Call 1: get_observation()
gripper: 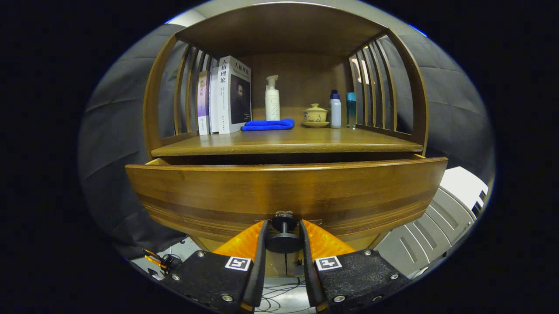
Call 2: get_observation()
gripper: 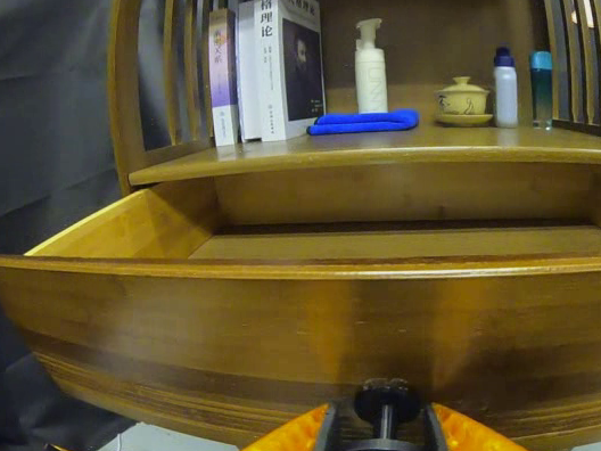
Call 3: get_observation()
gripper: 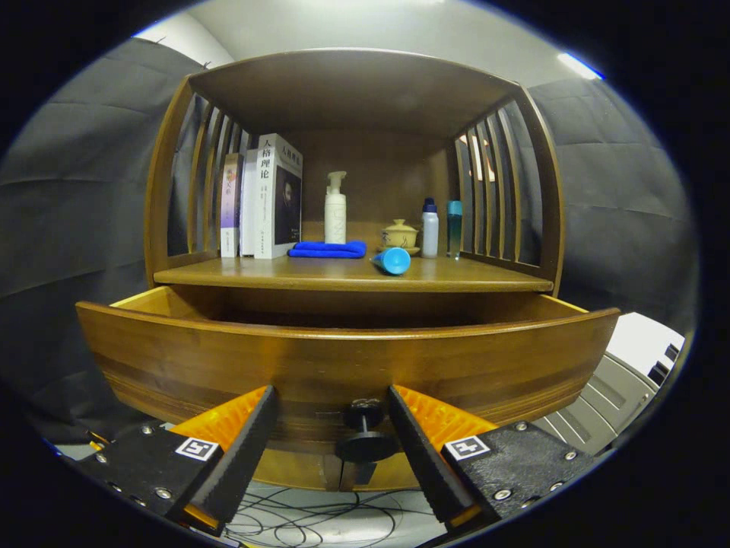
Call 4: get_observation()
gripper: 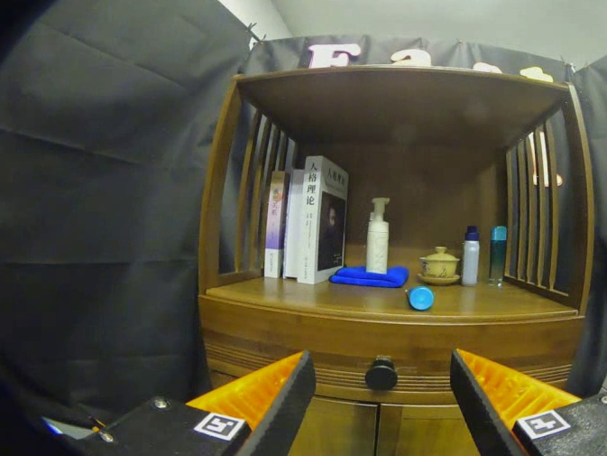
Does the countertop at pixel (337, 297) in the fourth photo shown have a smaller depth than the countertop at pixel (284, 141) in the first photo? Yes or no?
No.
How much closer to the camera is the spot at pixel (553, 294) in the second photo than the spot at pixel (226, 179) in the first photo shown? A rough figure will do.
3 cm.
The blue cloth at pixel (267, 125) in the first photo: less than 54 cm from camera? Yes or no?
Yes.
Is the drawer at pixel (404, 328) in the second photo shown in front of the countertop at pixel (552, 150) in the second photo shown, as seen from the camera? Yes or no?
Yes.
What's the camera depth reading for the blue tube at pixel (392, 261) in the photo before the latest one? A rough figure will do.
28 cm.
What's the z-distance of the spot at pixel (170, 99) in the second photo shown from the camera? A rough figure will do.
42 cm.
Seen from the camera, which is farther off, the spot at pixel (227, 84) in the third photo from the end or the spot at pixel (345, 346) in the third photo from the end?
The spot at pixel (227, 84) in the third photo from the end.
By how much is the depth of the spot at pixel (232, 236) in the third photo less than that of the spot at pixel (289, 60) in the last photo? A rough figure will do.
84 cm.
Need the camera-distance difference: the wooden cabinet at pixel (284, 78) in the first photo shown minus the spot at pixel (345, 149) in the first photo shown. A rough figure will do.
27 cm.
